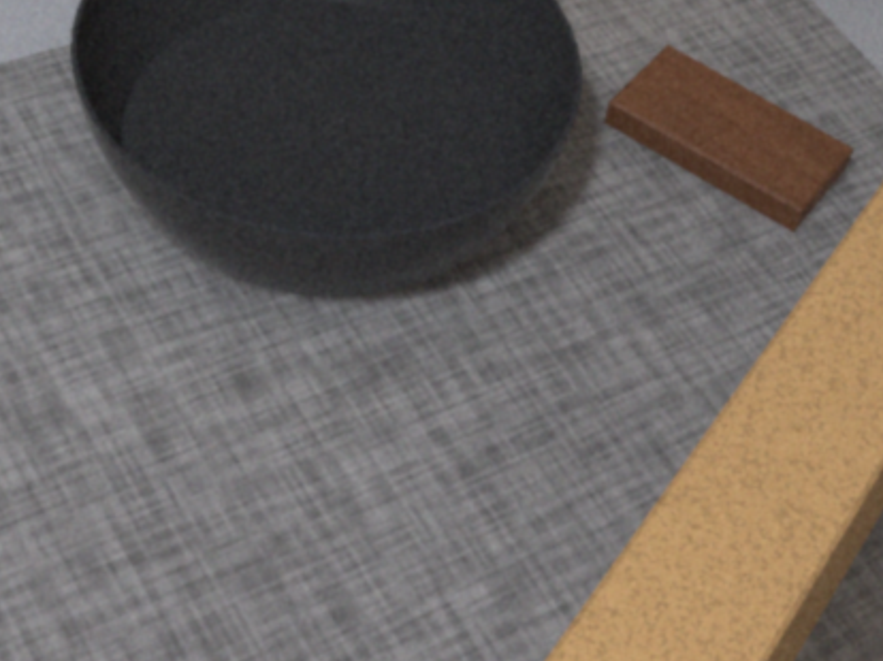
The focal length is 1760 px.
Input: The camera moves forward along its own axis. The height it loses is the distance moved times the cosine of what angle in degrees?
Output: around 39°
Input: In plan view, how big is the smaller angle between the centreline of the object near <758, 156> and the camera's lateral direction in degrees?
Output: around 36°
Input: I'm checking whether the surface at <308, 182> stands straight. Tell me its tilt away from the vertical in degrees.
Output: around 90°
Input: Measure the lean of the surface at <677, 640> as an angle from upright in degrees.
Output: around 90°
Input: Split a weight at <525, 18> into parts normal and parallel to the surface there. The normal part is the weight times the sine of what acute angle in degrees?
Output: around 14°
